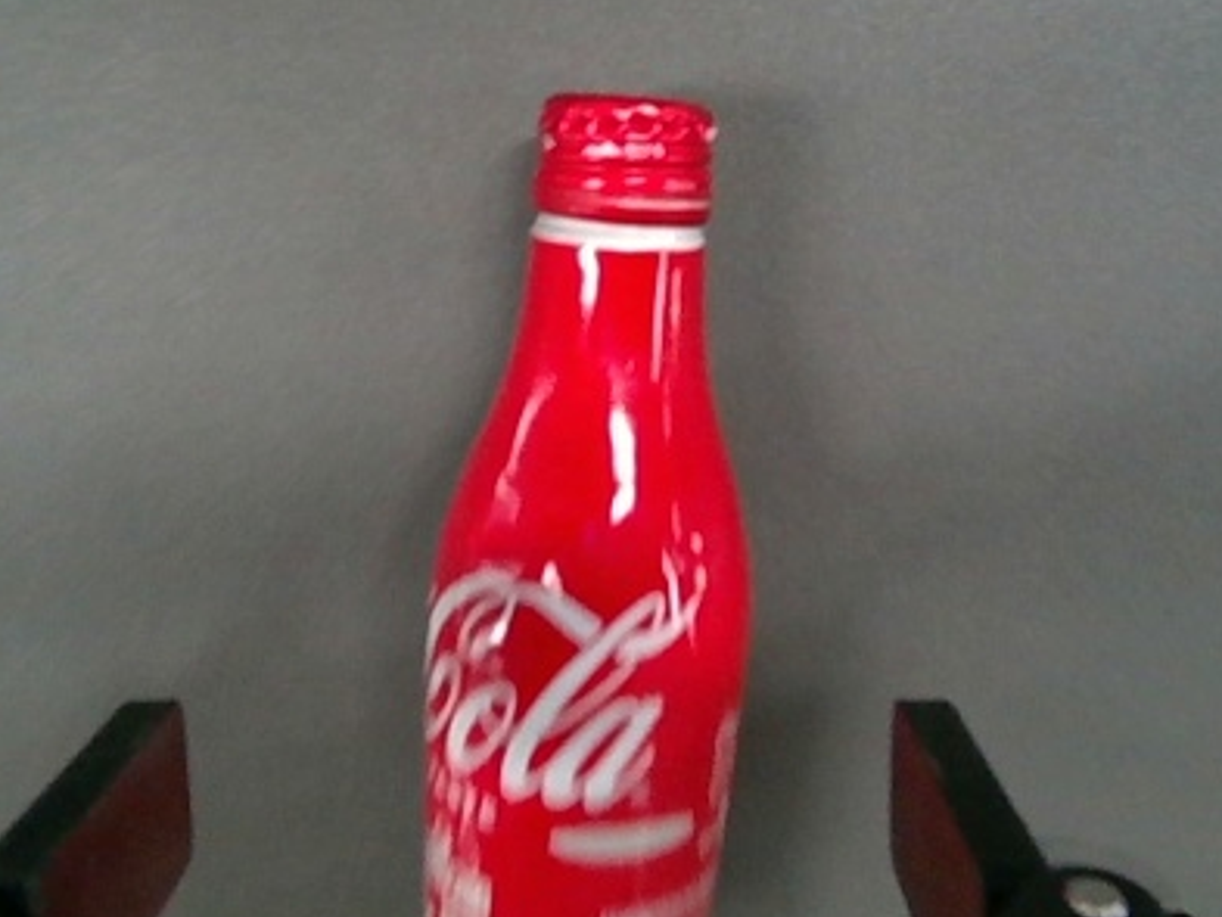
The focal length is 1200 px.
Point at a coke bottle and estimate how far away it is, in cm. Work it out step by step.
Pixel: (592, 654)
Endpoints: (433, 572), (750, 585)
Span in pixels = sqrt((750 - 433)^2 + (585 - 572)^2) = 317 px
Real span: about 4.7 cm
Depth = focal length * real span / span in pixels = 1200 * 4.7 / 317 = 17.8 cm
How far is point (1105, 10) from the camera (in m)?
0.20
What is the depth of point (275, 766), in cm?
22.2
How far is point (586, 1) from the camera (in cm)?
20.4
